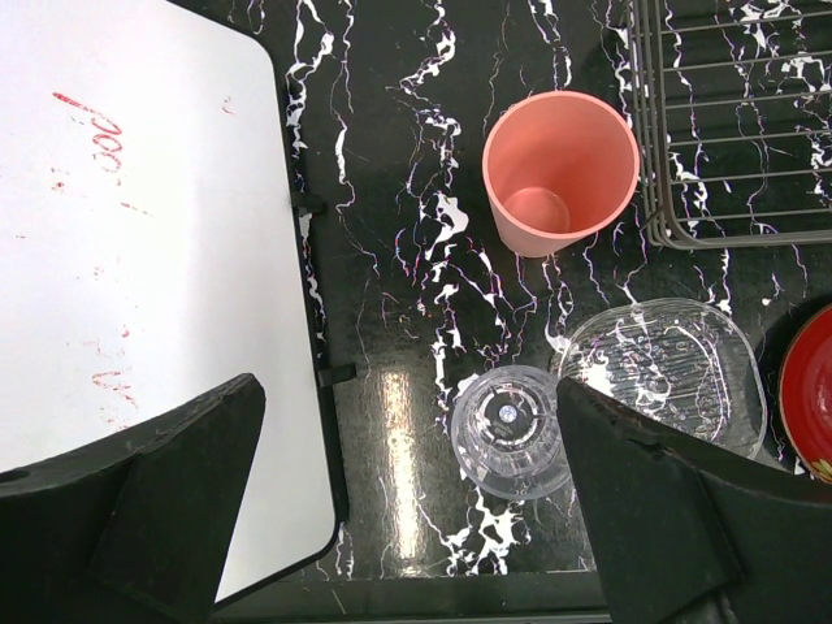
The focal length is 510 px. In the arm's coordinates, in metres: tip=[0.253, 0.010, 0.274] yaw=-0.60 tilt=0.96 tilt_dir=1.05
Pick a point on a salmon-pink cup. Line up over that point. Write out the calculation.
Salmon-pink cup: pixel (562, 163)
Where the gripper would land: (450, 369)
Offset right in the picture ≈ 0.081 m
Offset up in the picture ≈ 0.149 m
Picture right, in the arm's axes = (cos(yaw), sin(yaw)) = (cos(-0.60), sin(-0.60)) = (0.825, -0.565)
Picture up, in the arm's axes = (-sin(yaw), cos(yaw)) = (0.565, 0.825)
Move = offset right × picture right + offset up × picture up = 0.081 × (0.825, -0.565) + 0.149 × (0.565, 0.825) = (0.151, 0.077) m
Target = tip + move = (0.253, 0.010) + (0.151, 0.077) = (0.404, 0.087) m
Length of the move = √(0.151² + 0.077²) = 0.169 m
Lined up to begin with (within 0.02 m)? 0.169 ≥ 0.02, so no
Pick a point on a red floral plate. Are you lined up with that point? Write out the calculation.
Red floral plate: pixel (807, 367)
Where the gripper would land: (450, 369)
Offset right in the picture ≈ 0.259 m
Offset up in the picture ≈ 0.005 m
Picture right, in the arm's axes = (cos(yaw), sin(yaw)) = (cos(-0.60), sin(-0.60)) = (0.825, -0.565)
Picture up, in the arm's axes = (-sin(yaw), cos(yaw)) = (0.565, 0.825)
Move = offset right × picture right + offset up × picture up = 0.259 × (0.825, -0.565) + 0.005 × (0.565, 0.825) = (0.216, -0.142) m
Target = tip + move = (0.253, 0.010) + (0.216, -0.142) = (0.469, -0.132) m
Length of the move = √(0.216² + (-0.142)²) = 0.258 m
Lined up (within 0.02 m)? 0.258 ≥ 0.02, so no
